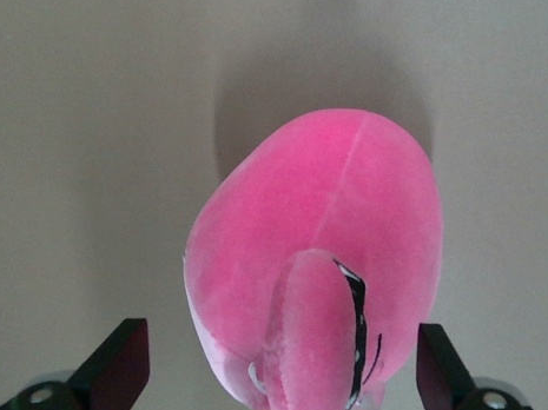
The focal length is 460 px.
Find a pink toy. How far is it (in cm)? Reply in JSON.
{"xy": [312, 262], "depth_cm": 15.8}
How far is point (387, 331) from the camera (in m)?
0.210
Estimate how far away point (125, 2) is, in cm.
31.1
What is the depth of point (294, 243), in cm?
20.2
